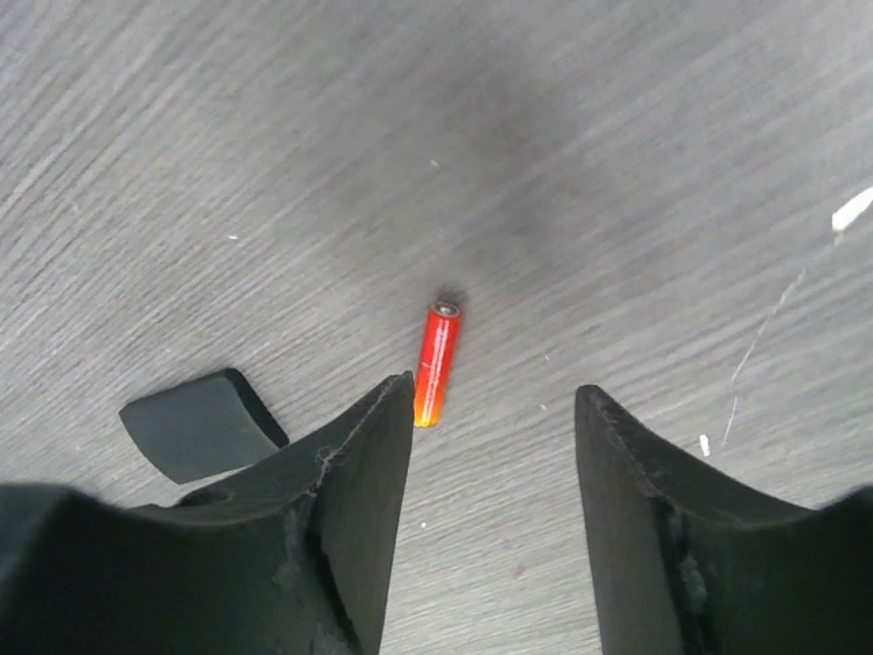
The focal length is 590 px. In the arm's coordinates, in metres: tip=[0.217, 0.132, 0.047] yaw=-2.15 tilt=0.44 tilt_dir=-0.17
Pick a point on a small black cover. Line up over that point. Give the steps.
Small black cover: at (201, 425)
Going straight down, the gripper lands at: (517, 328)
Gap right in the image ≈ -0.116 m
Gap up in the image ≈ -0.048 m
Image right, in the arm's axes = (cos(yaw), sin(yaw)) = (cos(-2.15), sin(-2.15)) = (-0.547, -0.837)
Image up, in the arm's axes = (-sin(yaw), cos(yaw)) = (0.837, -0.547)
Move = gap right · image right + gap up · image up = -0.116 · (-0.547, -0.837) + (-0.048) · (0.837, -0.547) = (0.023, 0.123) m
New position = tip + move = (0.217, 0.132) + (0.023, 0.123) = (0.240, 0.255) m
Length of the move = √(0.023² + 0.123²) = 0.125 m
Lined up before moving (within 0.02 m)? 0.125 ≥ 0.02, so no
